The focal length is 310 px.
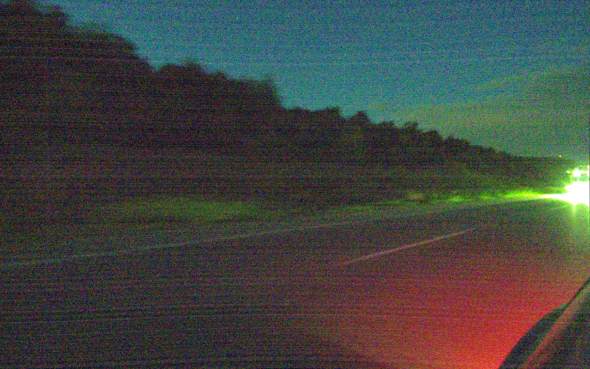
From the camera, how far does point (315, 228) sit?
1016 centimetres

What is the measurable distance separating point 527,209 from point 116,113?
24.8m

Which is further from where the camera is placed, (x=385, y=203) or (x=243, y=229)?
(x=385, y=203)

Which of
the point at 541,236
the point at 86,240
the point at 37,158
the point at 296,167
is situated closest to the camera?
the point at 86,240

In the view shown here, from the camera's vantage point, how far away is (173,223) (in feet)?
35.6

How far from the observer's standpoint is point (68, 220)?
10.2 meters

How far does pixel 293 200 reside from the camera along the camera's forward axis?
17.5 meters

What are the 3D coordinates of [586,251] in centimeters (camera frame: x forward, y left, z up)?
(668, -647, -147)

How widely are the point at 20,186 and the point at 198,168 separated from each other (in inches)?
287

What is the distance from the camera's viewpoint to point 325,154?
29024 mm

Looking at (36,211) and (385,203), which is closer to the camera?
(36,211)

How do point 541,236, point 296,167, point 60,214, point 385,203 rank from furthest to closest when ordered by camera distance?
point 296,167, point 385,203, point 60,214, point 541,236

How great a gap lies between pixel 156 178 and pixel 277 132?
14496 mm

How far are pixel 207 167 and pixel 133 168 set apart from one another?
3.72m

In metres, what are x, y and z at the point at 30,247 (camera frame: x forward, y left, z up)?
(7.07, 6.03, -1.48)

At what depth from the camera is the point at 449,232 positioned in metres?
9.25

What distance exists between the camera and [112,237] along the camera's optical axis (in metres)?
8.41

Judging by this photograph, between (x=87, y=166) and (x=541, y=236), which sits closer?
(x=541, y=236)

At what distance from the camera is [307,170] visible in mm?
21882

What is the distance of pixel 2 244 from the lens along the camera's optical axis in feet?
24.8

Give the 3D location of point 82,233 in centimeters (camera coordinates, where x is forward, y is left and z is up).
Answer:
(885, 605, -145)

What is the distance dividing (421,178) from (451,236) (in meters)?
25.7

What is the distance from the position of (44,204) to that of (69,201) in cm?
79
